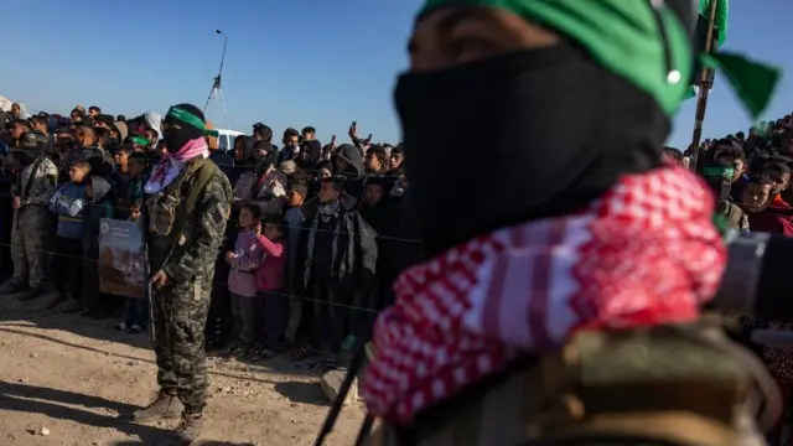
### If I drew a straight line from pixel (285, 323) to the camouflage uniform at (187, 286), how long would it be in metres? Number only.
1.68

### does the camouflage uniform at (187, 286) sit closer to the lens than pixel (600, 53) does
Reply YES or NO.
NO

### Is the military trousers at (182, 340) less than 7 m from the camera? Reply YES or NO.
YES

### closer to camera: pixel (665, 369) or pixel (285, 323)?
pixel (665, 369)

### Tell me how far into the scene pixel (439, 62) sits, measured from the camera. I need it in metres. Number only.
2.22

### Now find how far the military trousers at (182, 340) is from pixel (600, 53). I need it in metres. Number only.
3.31

